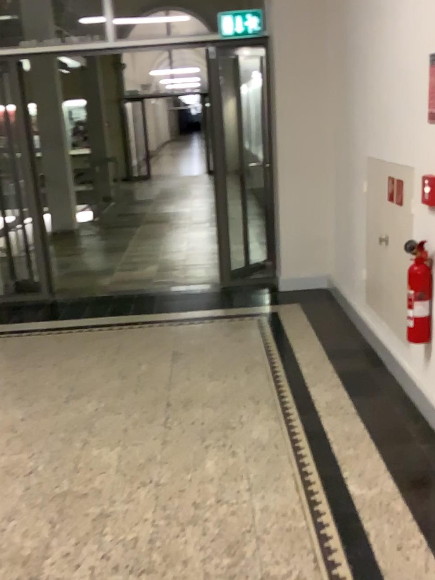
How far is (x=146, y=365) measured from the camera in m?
4.55

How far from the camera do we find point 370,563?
241 centimetres

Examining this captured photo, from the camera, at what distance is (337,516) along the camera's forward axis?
2710 millimetres

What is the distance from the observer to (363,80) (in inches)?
171

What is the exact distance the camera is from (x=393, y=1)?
3.62 metres

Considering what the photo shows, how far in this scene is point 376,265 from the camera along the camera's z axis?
14.2ft

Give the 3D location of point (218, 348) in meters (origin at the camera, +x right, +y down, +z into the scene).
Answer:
(0.01, 0.40, 4.80)

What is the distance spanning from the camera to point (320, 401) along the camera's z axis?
382cm

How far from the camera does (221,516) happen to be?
9.04 ft

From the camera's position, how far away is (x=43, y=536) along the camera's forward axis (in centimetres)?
269

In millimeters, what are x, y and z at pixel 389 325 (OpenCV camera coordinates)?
(981, 200, 3960)

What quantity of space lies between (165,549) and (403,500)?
3.22 ft

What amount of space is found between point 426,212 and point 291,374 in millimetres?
1414

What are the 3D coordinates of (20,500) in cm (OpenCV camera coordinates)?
(-85, 91, 296)

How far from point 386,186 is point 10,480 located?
8.25 feet

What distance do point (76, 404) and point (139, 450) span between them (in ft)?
2.50
